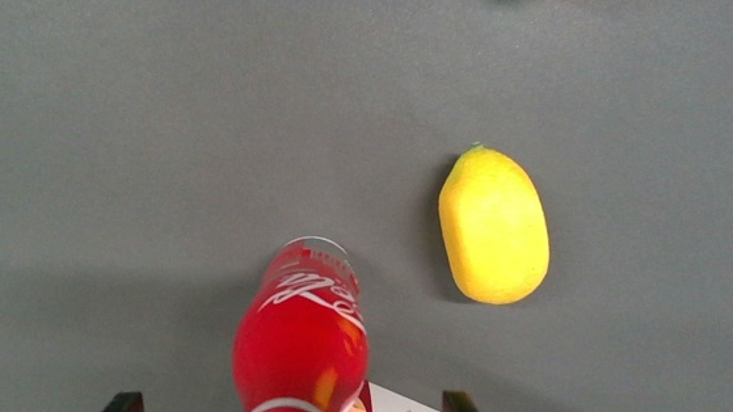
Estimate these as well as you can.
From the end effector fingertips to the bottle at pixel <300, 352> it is 1.6 centimetres.
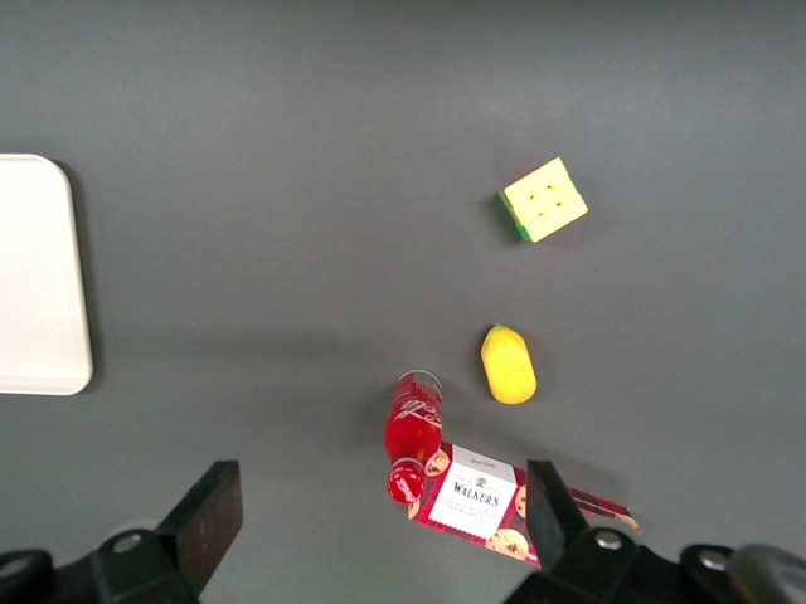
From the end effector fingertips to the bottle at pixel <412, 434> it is 25.6 centimetres.
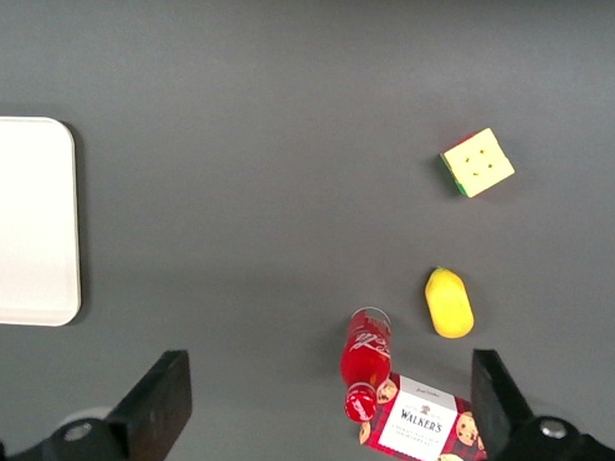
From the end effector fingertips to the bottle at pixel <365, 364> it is 32.4 centimetres.
